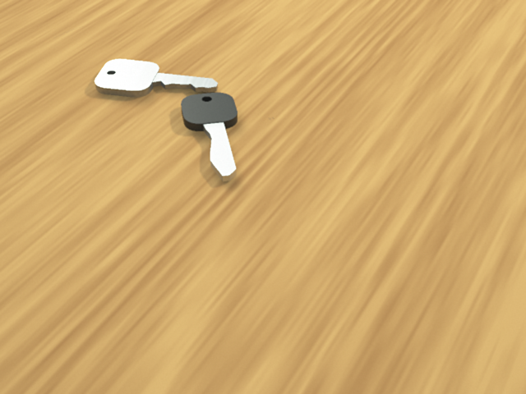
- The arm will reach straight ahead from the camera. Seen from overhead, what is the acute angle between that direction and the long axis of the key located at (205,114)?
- 11 degrees
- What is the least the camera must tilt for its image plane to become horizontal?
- 50 degrees
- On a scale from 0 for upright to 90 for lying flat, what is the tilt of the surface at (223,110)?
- 90 degrees
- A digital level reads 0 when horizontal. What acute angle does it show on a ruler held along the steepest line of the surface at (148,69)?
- 0 degrees
